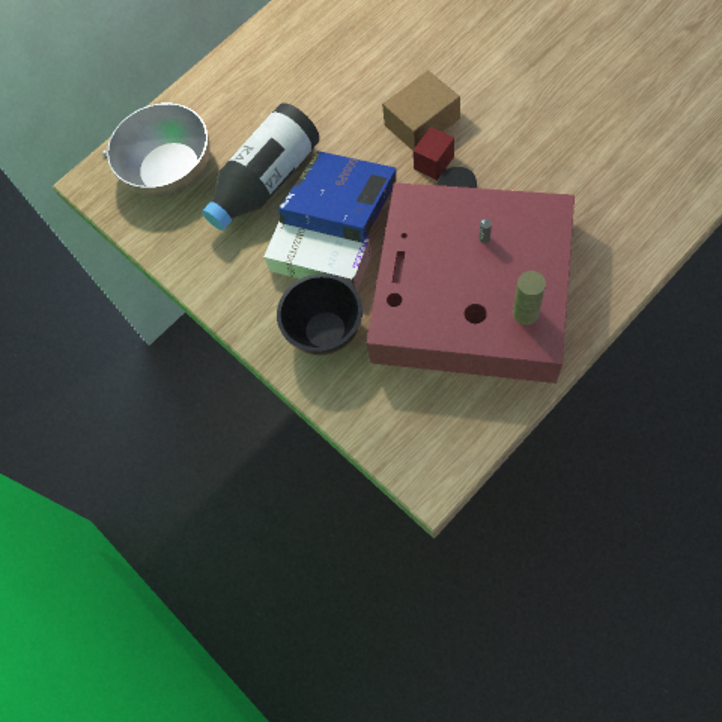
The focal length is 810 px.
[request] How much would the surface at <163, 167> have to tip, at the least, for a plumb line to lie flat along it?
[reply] 90 degrees
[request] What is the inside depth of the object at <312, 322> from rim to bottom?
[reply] 4 centimeters
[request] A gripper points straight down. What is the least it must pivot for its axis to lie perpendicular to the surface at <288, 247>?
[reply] 0 degrees
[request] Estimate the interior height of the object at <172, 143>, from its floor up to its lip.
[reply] 4 centimeters
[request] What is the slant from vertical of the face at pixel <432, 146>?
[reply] 90 degrees
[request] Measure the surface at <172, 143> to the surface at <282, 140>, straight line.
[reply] 16 centimeters
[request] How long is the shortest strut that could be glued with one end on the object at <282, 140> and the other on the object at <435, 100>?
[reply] 8 centimeters
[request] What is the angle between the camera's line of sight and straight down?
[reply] 24 degrees
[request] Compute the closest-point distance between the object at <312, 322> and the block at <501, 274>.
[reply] 1 centimeter
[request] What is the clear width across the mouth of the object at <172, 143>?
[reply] 11 centimeters
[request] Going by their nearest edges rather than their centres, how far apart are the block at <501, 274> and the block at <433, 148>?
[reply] 4 centimeters
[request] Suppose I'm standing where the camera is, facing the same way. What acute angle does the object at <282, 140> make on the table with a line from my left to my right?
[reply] 53 degrees
